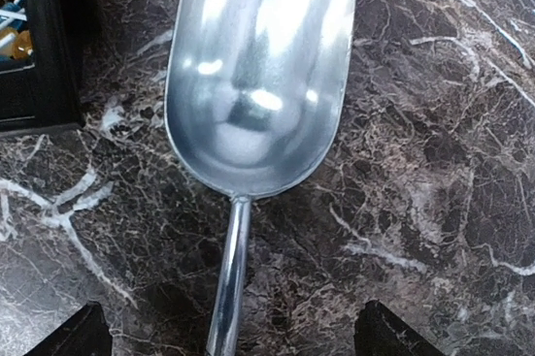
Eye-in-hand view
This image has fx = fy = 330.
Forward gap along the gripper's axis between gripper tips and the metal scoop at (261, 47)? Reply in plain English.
Depth-wise, along the approach, the metal scoop at (261, 47) lies in front of the fingers by 48 mm.
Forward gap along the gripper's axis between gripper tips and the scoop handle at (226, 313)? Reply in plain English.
Depth-wise, along the approach, the scoop handle at (226, 313) lies in front of the fingers by 11 mm.
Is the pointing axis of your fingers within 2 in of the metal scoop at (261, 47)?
no
